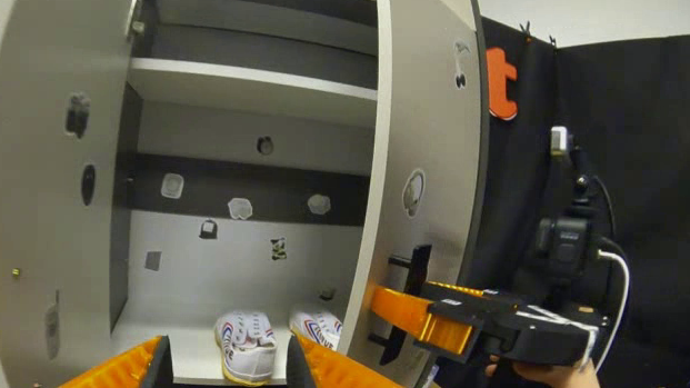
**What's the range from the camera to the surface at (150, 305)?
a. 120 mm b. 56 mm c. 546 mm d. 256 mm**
c

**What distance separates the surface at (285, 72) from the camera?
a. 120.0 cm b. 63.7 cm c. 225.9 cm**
b

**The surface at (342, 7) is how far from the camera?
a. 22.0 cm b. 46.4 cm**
b

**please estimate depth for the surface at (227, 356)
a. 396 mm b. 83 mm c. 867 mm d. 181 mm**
a

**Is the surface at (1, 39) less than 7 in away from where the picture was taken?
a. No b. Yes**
b

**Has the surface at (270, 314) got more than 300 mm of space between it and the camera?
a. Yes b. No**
a

